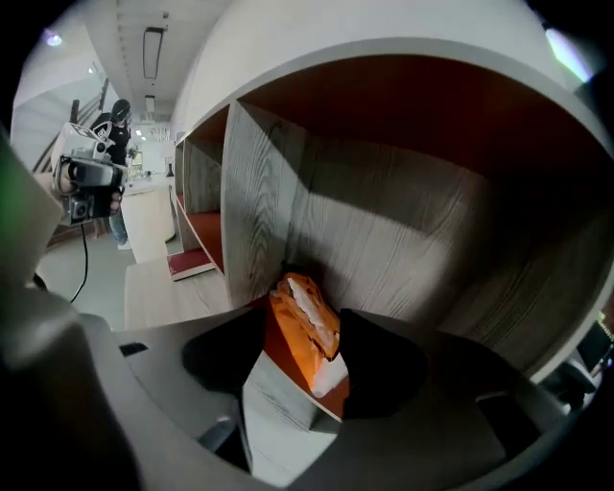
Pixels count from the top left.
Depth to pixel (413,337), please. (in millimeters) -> About 44 millimeters.
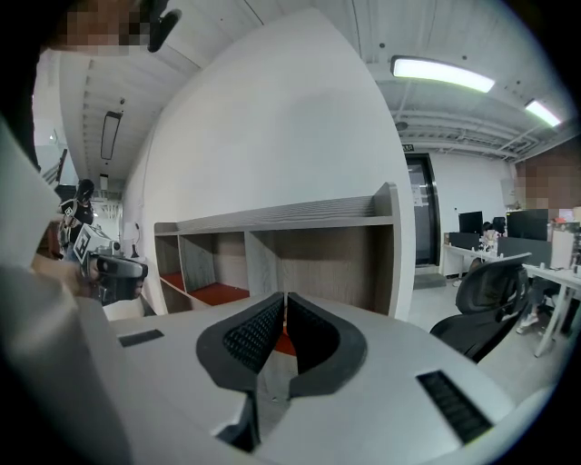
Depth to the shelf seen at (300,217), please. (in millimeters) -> About 346 millimeters.
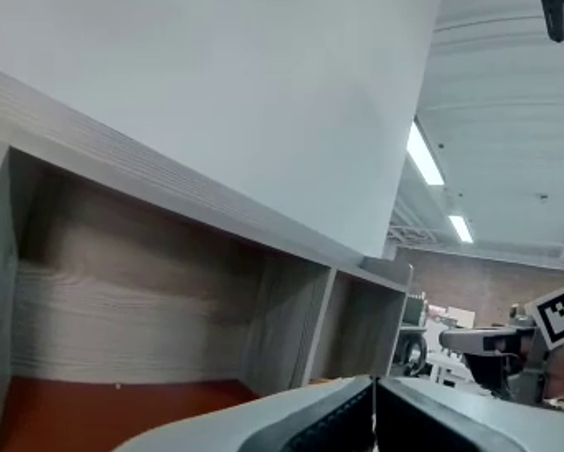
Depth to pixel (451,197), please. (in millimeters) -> About 3035 millimeters.
